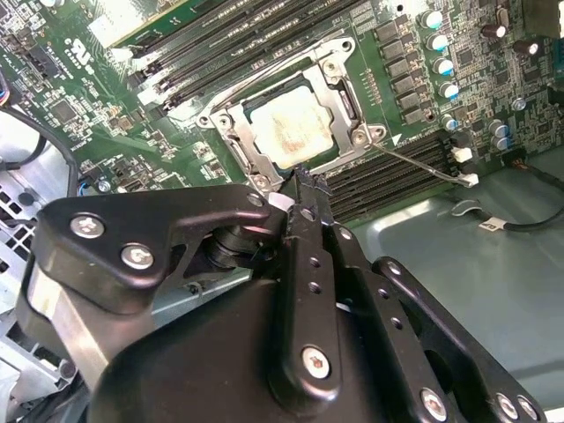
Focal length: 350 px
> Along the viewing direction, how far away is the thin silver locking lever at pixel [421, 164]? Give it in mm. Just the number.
228
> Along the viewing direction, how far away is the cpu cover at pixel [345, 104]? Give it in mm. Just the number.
203
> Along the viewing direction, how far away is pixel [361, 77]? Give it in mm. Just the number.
201
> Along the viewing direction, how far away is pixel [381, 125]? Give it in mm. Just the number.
216
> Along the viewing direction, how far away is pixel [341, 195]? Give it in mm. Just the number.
243
